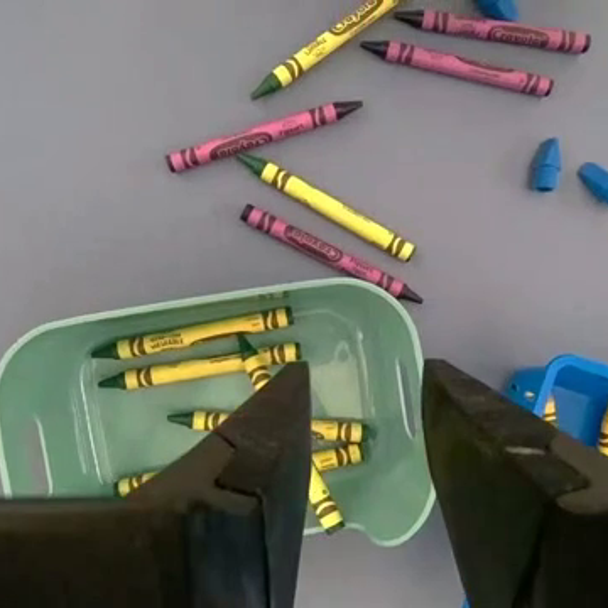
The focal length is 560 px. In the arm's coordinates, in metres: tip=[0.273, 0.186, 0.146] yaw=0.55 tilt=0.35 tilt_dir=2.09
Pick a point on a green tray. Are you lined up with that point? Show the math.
Green tray: at (46, 397)
Going straight down, the gripper lands at: (334, 338)
Error right in the picture ≈ -0.119 m
Error up in the picture ≈ -0.022 m
Picture right, in the arm's axes = (cos(yaw), sin(yaw)) = (cos(0.55), sin(0.55)) = (0.853, 0.523)
Picture up, in the arm's axes = (-sin(yaw), cos(yaw)) = (-0.523, 0.853)
Move = error right × picture right + error up × picture up = -0.119 × (0.853, 0.523) + (-0.022) × (-0.523, 0.853) = (-0.090, -0.081) m
Goal = tip + move = (0.273, 0.186) + (-0.090, -0.081) = (0.183, 0.105) m
Distance to move = √((-0.090)² + (-0.081)²) = 0.121 m
Lined up (within 0.02 m)? 0.121 ≥ 0.02, so no
